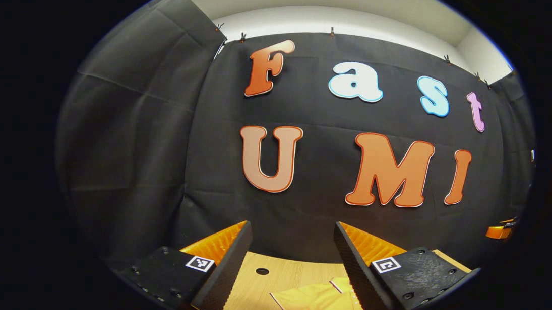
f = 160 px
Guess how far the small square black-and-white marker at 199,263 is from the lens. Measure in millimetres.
about 65 millimetres
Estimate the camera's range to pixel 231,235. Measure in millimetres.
about 119 millimetres
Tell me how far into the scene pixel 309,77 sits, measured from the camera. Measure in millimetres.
about 642 millimetres
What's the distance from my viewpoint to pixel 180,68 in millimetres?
about 599 millimetres
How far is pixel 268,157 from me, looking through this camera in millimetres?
about 705 millimetres
